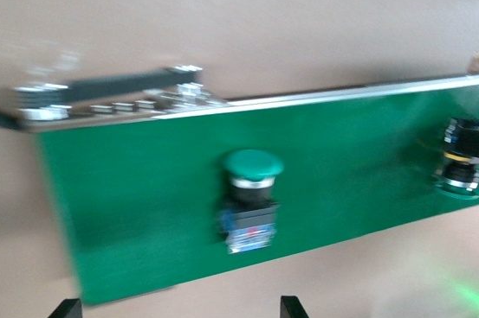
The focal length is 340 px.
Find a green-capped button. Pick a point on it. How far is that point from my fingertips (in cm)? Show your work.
Where the fingertips would meet: at (183, 304), depth ≈ 16.4 cm
Green-capped button: at (250, 165), depth ≈ 25.0 cm
Forward = object depth − fingertip depth = 25.0 − 16.4 = 8.6 cm
Right of the fingertips ≈ 4.5 cm
Down from the fingertips ≈ -7.2 cm
Straight-line distance = √(forward² + right² + down²) = √(8.6² + 4.5² + (-7.2)²) = 12.1 cm
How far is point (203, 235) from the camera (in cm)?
27.8
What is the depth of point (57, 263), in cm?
32.7
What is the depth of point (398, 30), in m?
0.342
